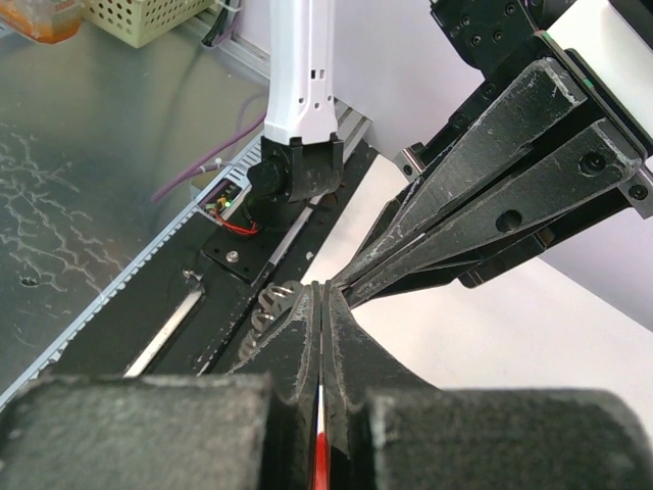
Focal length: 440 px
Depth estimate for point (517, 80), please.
14.8cm
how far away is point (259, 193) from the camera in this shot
49.1cm
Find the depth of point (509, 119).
15.1cm
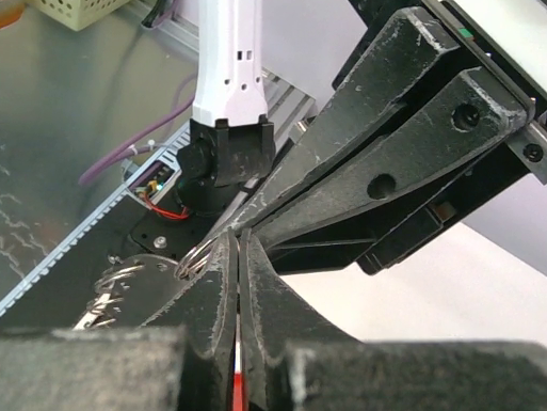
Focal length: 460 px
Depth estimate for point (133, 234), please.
50.1cm
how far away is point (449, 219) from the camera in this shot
17.6cm
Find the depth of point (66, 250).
46.7cm
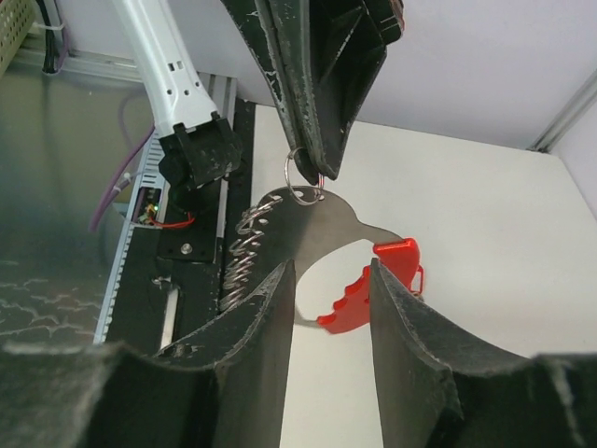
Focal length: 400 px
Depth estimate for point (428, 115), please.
86.2cm
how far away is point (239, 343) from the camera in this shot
7.8cm
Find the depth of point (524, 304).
60.8cm
